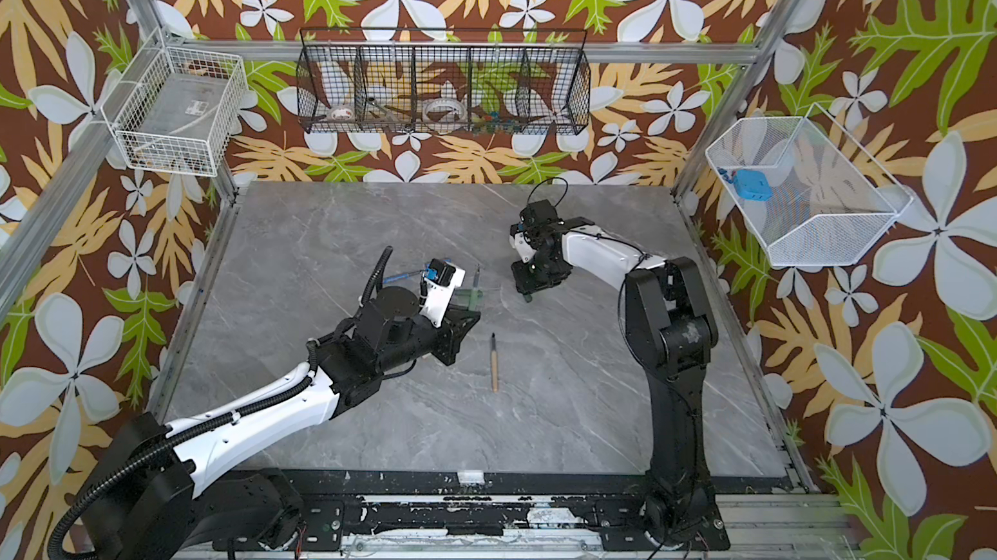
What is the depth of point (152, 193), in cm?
94.2
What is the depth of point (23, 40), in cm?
63.3
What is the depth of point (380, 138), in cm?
114.2
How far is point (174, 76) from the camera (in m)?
0.953
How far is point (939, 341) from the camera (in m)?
0.609
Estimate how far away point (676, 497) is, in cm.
64.4
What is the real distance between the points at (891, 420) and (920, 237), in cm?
26.6
